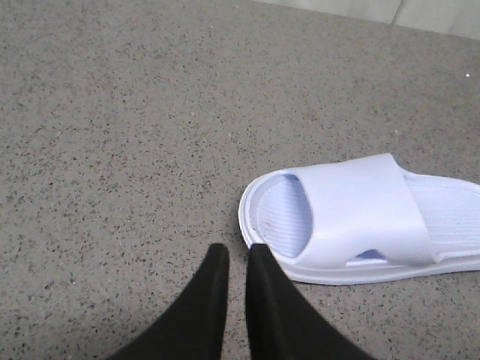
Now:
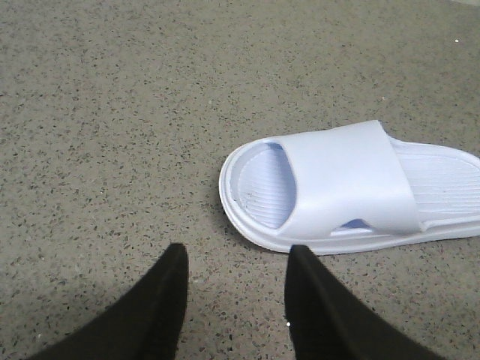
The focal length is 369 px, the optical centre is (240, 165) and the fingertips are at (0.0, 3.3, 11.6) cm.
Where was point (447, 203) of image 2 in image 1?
[460, 235]
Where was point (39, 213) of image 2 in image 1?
[71, 239]
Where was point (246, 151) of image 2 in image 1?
[264, 182]
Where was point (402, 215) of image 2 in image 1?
[416, 246]
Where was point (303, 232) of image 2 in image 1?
[319, 262]
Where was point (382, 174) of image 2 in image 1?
[396, 205]
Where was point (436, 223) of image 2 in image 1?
[451, 255]
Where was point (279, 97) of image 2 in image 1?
[295, 130]
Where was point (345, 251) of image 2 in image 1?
[361, 282]
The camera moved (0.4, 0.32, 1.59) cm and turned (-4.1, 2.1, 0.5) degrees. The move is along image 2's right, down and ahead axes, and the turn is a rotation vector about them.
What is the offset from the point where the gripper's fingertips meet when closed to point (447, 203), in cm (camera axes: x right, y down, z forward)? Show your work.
Match in image 1: (460, 235)
Lens distortion: small
With the camera's turn undone = (460, 235) rotated by (4.1, -2.1, -0.5) degrees = (440, 205)
Parallax in x = 440 − 447 = -7 px, too small to triangulate
Depth by eye ≈ 28.6 cm
Right of the camera ≈ 15.8 cm
Down from the camera ≈ 3.0 cm
Offset = (right, down, depth) − fingertips = (15.8, 3.0, 28.6) − (0.0, 3.3, 11.6) = (15.8, -0.3, 17.0) cm
Would closing now pinch that exact spot? no
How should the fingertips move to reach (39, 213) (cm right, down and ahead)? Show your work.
Match in image 1: (71, 239)
Lens distortion: small
With the camera's turn undone = (71, 239) rotated by (4.1, -2.1, -0.5) degrees = (57, 214)
Parallax in x = 57 − 39 = 18 px
Pixels from centre = 57 − 240 = -183 px
Depth = (focal length × move right − pixels from centre × move ahead) / parallax = (369 × 0.4 − (-183) × 1.59) / 18 = (147.6 − (-290.97)) / 18 = 438.57 / 18 = 24.4 cm
Right of the camera ≈ -13.1 cm
Down from the camera ≈ 3.2 cm
Offset = (right, down, depth) − fingertips = (-13.1, 3.2, 24.4) − (0.0, 3.3, 11.6) = (-13.1, -0.1, 12.8) cm
Would closing now pinch that exact spot? no
